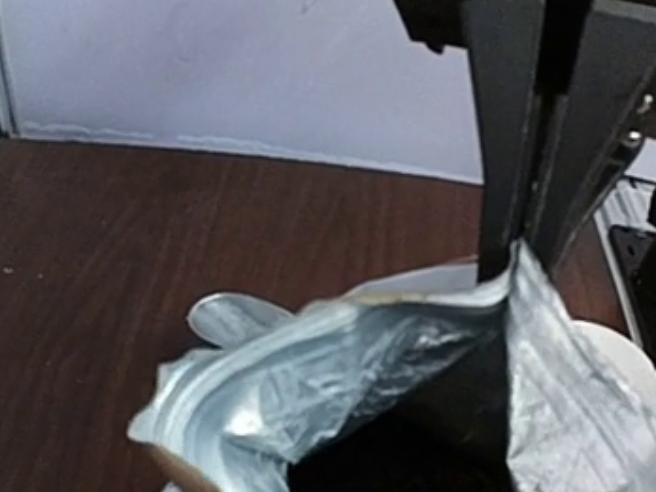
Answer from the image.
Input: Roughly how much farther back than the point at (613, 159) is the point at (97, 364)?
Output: About 31.6 cm.
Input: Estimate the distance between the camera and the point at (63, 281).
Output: It's roughly 52.9 cm from the lens.
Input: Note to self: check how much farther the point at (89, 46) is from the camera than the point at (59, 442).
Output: The point at (89, 46) is farther by 28.6 cm.
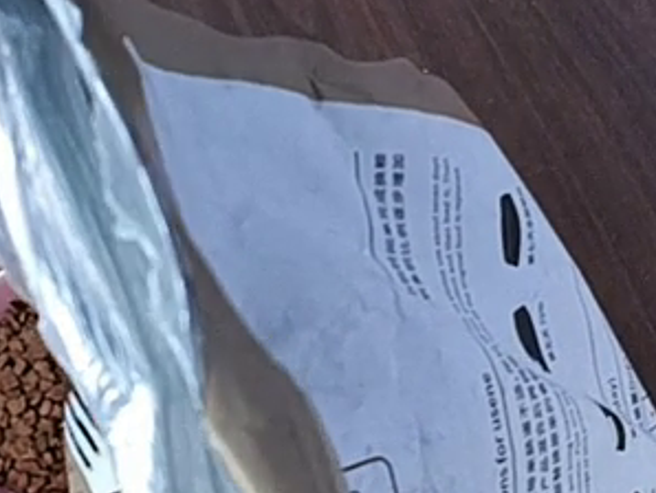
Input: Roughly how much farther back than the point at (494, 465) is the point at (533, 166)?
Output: About 26.4 cm.
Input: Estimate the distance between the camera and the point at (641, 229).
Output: It's roughly 36.9 cm from the lens.
